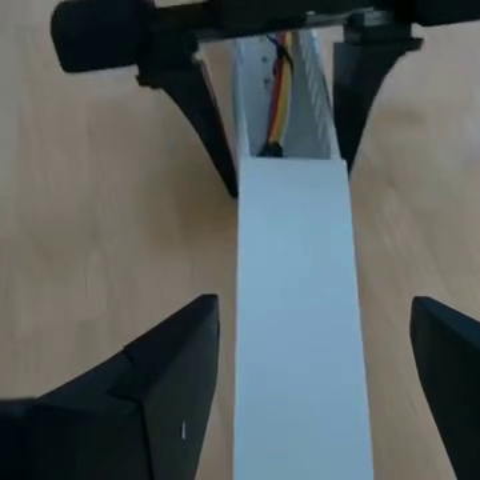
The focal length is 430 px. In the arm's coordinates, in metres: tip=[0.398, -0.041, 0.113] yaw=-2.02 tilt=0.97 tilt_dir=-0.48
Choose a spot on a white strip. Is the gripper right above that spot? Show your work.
White strip: at (300, 408)
Spot straight below the gripper: (291, 393)
Error right in the picture ≈ 0.003 m
Error up in the picture ≈ -0.006 m
Picture right, in the arm's axes = (cos(yaw), sin(yaw)) = (cos(-2.02), sin(-2.02)) = (-0.434, -0.901)
Picture up, in the arm's axes = (-sin(yaw), cos(yaw)) = (0.901, -0.434)
Move = error right × picture right + error up × picture up = 0.003 × (-0.434, -0.901) + (-0.006) × (0.901, -0.434) = (-0.007, 0.000) m
Goal = tip + move = (0.398, -0.041) + (-0.007, 0.000) = (0.391, -0.041) m
Length of the move = √((-0.007)² + 0.000²) = 0.007 m
Lined up (within 0.02 m)? 0.007 < 0.02, so yes
